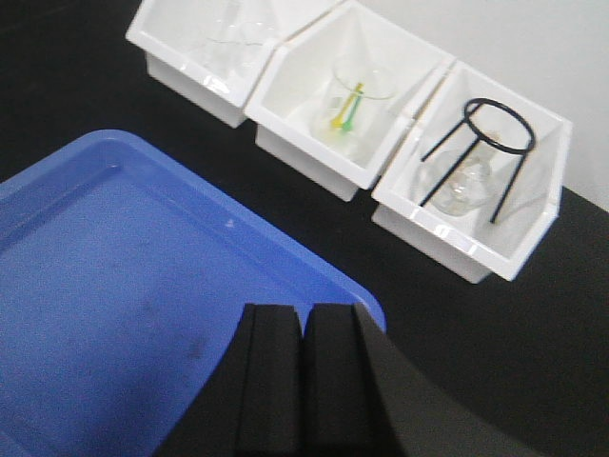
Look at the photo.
From the camera, how far is the surface at (294,426)? In centimeters, please. Roughly is fine.
Answer: about 8 cm
Determine whether the surface at (173,237) or the surface at (231,397) is closer to the camera.
Answer: the surface at (231,397)
what depth is the surface at (49,17) at
In centimeters, please. Roughly is fine.
Answer: about 59 cm
Distance of the surface at (197,193) relative to the surface at (186,303)? In centimeters, please. Roughly is fine.
Answer: about 10 cm
What's the camera depth reading for the surface at (186,303)? In centimeters, please. Roughly is fine.
Answer: about 40 cm
Find the depth of the surface at (197,193). In centimeters, please. Roughly is fine.
Answer: about 45 cm
What is the depth value of the surface at (515,344)? In centimeters, please. Roughly is fine.
Answer: about 48 cm
What is the Euclidean distance between the surface at (294,426) and the surface at (231,397)? In centimeters, please. Roughly is fine.
Answer: about 1 cm
